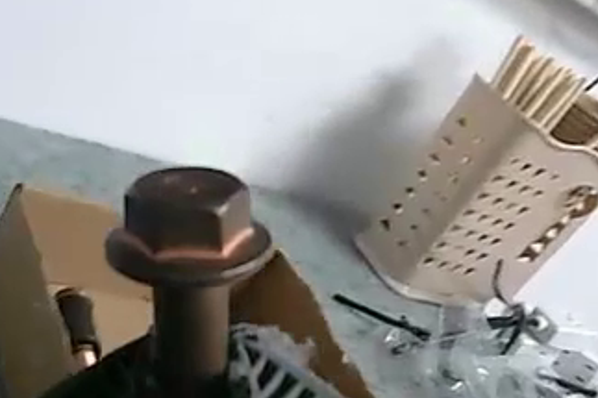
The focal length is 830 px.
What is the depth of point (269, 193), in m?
0.609
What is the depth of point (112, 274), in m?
0.393
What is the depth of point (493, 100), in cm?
54.1
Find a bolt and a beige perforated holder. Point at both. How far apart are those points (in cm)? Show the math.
Bolt: at (189, 395), depth ~ 11.3 cm
Beige perforated holder: at (495, 195), depth ~ 54.9 cm
Gap in the image plane ~ 18.9 cm
Depth gap = 54.9 - 11.3 = 43.6 cm
Distance = sqrt(gap in the image plane**2 + depth gap**2) = sqrt(18.9**2 + 43.6**2) = 47.5 cm
